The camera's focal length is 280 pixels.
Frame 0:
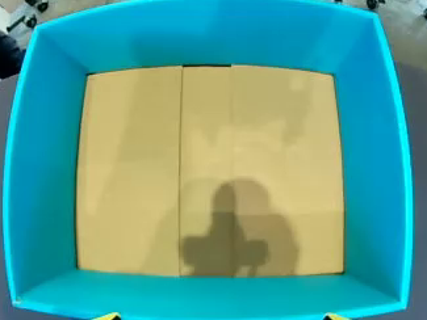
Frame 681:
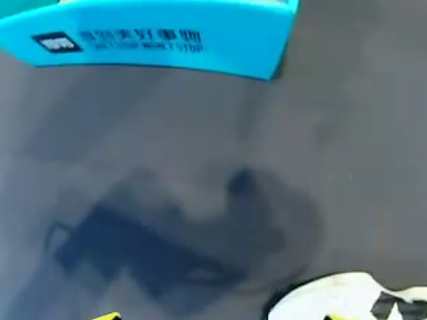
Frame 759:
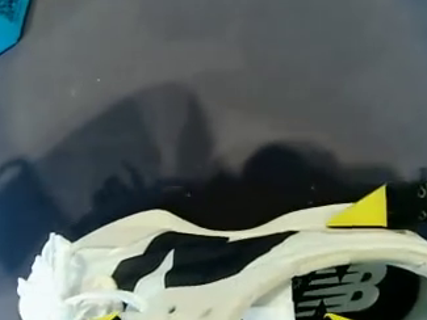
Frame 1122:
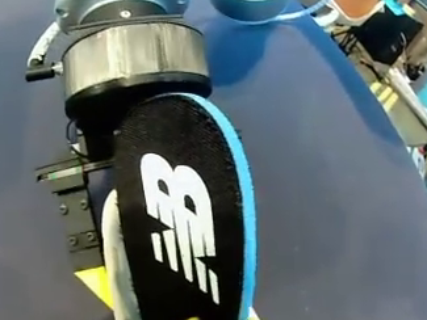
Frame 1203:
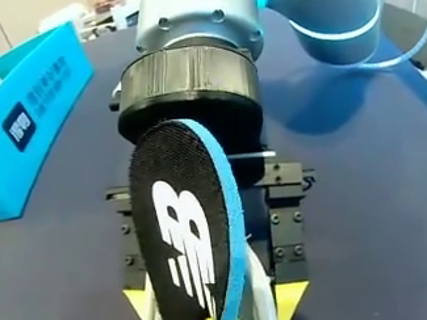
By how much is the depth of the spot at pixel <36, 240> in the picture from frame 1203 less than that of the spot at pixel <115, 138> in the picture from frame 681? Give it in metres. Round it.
0.06 m
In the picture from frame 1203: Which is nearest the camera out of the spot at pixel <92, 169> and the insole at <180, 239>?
the insole at <180, 239>
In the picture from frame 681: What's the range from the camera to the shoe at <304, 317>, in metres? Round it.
around 0.24 m
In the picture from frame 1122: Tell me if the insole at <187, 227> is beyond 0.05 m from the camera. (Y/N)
Y
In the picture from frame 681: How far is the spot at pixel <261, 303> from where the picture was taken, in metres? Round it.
around 0.30 m
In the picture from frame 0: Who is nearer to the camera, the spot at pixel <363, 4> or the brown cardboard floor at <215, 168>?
the brown cardboard floor at <215, 168>
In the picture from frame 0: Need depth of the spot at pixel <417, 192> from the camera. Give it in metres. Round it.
around 0.33 m
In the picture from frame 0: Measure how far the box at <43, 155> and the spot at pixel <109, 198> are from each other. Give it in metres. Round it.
around 0.11 m
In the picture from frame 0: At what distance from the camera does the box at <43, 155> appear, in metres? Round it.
around 0.27 m
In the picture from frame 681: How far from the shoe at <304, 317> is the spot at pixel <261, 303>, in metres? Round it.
around 0.07 m
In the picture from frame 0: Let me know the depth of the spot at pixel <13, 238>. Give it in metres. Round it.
around 0.21 m
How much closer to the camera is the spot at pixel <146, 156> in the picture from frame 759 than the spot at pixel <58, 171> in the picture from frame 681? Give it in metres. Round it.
0.13 m
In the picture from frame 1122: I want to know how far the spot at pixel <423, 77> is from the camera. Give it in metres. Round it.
around 1.81 m
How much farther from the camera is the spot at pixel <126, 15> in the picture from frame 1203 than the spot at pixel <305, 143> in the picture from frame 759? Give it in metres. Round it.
1.11 m
